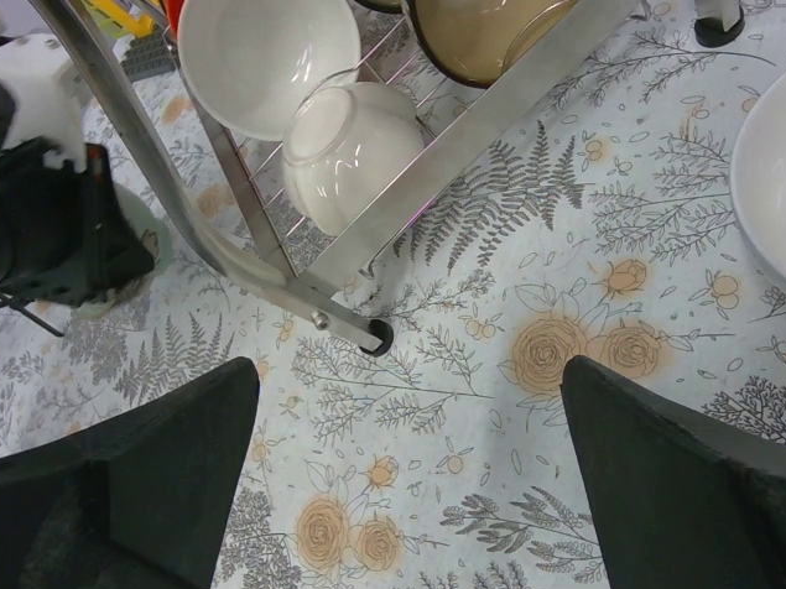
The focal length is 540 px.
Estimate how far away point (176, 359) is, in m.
0.451
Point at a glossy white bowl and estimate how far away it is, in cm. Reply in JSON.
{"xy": [354, 139], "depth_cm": 28.9}
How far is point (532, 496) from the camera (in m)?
0.262
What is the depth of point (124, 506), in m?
0.081
